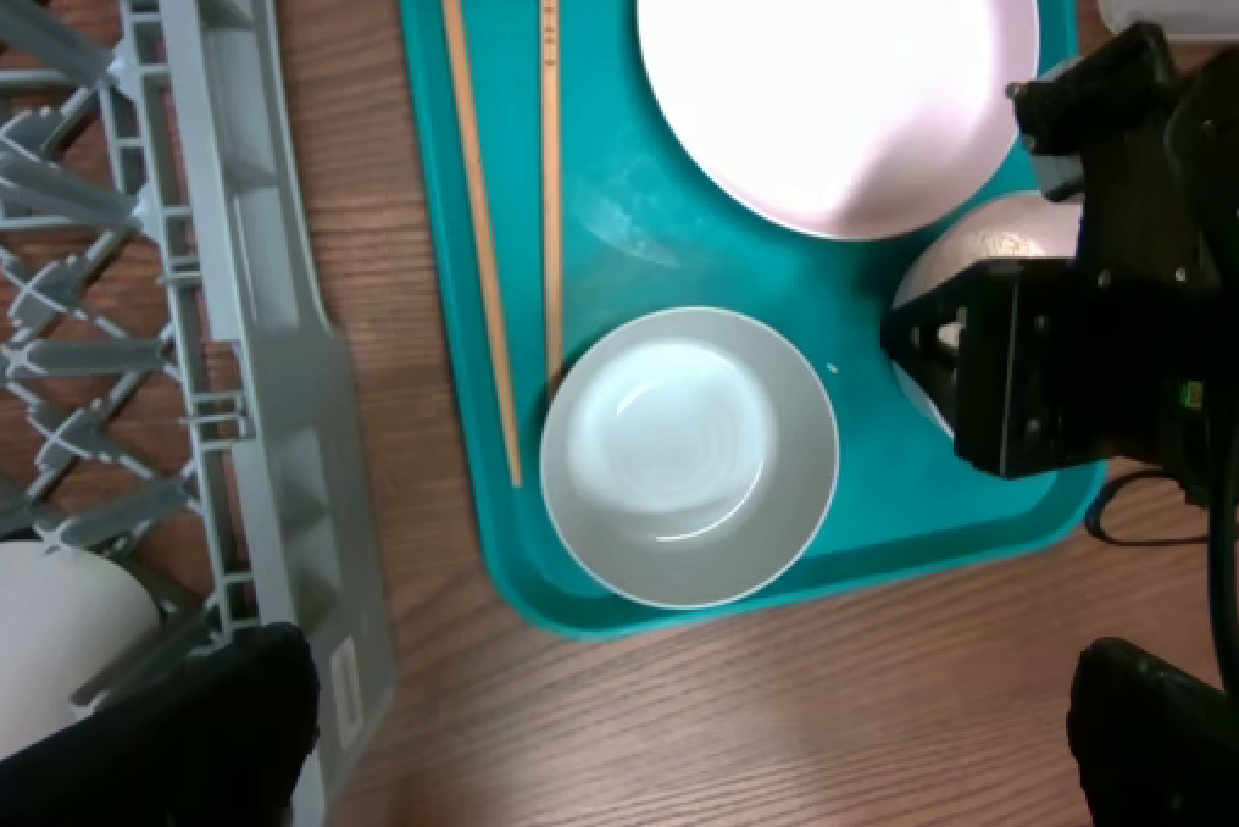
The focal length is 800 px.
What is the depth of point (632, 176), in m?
0.346
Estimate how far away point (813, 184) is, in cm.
35.9
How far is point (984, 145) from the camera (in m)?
0.372
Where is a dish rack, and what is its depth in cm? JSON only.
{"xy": [274, 425], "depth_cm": 23.9}
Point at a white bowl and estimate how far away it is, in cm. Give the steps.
Pixel: (691, 447)
Edges: (582, 565), (796, 351)
Span in the image = √((796 - 582)² + (565 - 351)²) = 303 px
Real span ≈ 12.7 cm
Depth = focal length · real span / span in the image = 800 · 12.7 / 303 = 33.5 cm
